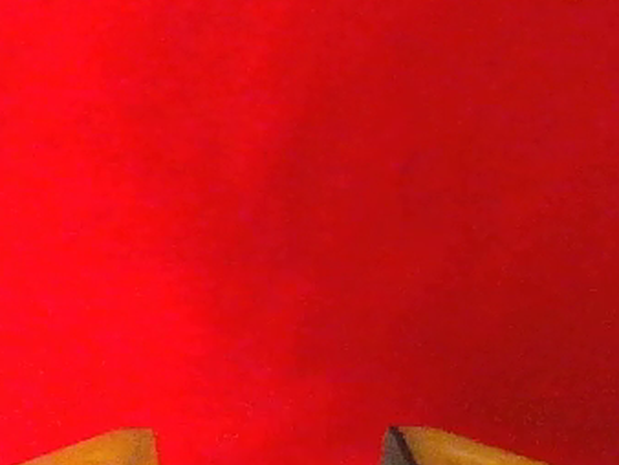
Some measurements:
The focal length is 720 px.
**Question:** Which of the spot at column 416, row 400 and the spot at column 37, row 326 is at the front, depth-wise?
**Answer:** The spot at column 416, row 400

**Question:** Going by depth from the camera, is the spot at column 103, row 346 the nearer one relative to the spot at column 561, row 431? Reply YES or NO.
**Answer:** NO

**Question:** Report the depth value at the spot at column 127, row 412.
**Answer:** Approximately 14.5 cm

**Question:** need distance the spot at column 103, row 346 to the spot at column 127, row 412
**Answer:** Approximately 1.5 cm

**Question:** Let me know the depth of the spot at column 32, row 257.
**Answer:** Approximately 14.1 cm

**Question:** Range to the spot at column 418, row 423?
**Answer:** Approximately 12.4 cm

